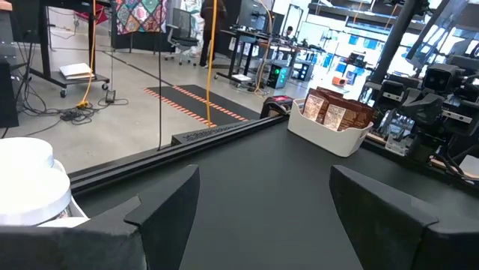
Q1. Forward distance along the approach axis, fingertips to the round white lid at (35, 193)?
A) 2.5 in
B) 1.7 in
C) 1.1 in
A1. C) 1.1 in

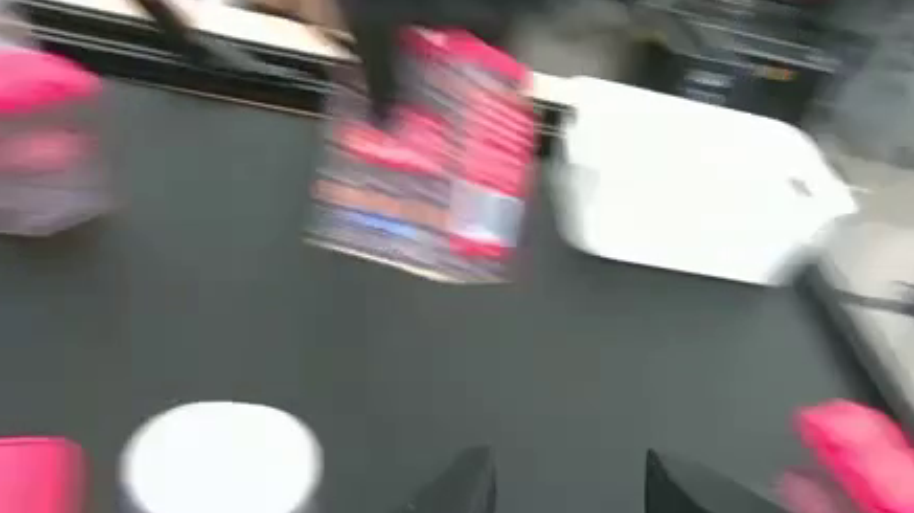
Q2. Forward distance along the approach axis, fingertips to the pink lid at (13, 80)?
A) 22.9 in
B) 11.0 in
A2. B) 11.0 in

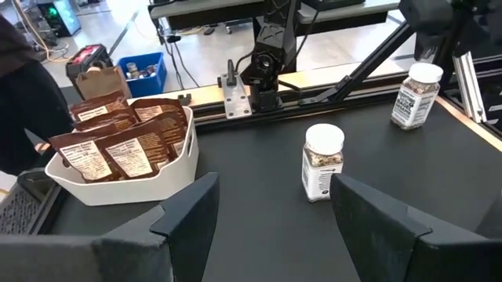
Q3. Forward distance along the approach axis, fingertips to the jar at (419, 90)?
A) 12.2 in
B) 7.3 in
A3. A) 12.2 in

